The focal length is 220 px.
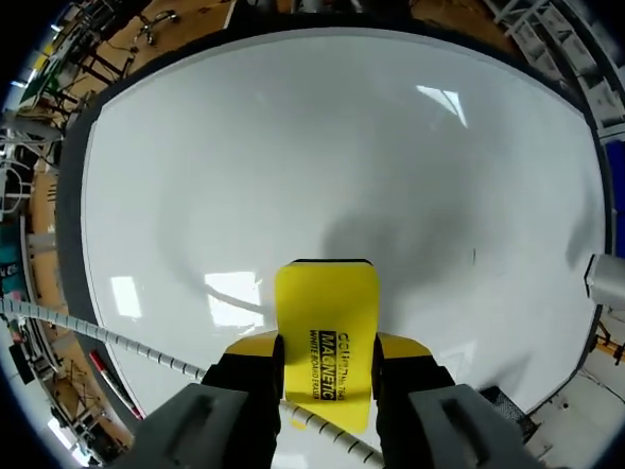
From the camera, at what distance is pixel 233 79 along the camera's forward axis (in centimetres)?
16.2

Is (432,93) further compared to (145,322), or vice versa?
(145,322)

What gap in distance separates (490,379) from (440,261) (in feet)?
0.61

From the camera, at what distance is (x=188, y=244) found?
0.17m

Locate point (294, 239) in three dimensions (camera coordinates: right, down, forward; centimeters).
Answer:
(-1.3, 0.3, 16.5)

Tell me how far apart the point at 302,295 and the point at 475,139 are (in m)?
0.20

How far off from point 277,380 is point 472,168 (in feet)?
0.69

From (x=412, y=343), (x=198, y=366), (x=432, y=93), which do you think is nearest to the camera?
(x=412, y=343)

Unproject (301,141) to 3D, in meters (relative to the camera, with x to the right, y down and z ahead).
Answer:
(-0.009, -0.071, 0.162)

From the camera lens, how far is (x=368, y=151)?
15.9 cm

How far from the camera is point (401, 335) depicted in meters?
0.16

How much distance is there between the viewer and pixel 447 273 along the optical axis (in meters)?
0.16

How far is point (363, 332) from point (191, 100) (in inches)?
9.27

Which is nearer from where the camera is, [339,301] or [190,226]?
[339,301]

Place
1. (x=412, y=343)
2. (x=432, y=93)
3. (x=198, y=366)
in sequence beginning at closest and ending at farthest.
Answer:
(x=412, y=343) < (x=432, y=93) < (x=198, y=366)

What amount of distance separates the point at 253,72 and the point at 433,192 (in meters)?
0.19

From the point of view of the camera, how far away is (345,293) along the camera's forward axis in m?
0.09

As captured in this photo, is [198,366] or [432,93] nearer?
[432,93]

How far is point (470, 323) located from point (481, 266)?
0.181 ft

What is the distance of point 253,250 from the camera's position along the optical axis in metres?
0.17

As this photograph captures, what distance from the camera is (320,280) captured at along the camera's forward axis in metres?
0.09

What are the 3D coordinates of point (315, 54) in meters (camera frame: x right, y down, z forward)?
(-0.001, -0.166, 0.157)

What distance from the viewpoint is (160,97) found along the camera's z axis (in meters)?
0.17
